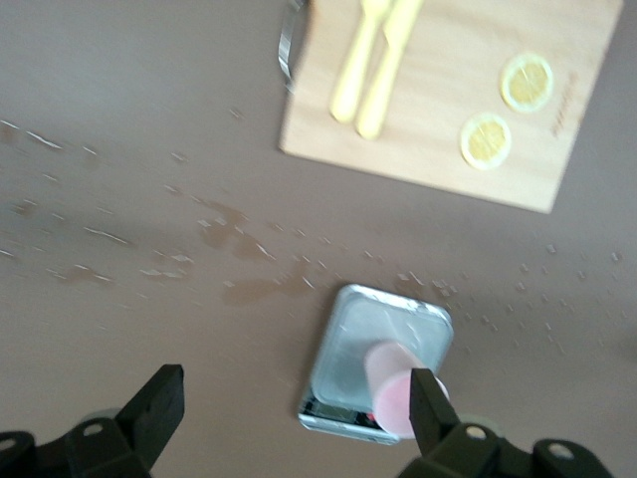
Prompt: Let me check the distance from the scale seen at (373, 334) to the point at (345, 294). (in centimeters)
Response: Approximately 5.7 centimeters

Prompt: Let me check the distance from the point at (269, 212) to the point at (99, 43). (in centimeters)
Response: Approximately 24.2 centimeters

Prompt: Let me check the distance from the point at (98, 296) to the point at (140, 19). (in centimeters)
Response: Approximately 30.6 centimeters

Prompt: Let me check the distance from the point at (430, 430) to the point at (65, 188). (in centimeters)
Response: Approximately 44.8 centimeters

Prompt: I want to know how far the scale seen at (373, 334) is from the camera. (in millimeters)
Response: Approximately 455 millimeters

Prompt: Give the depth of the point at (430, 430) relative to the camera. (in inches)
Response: Approximately 4.8 inches

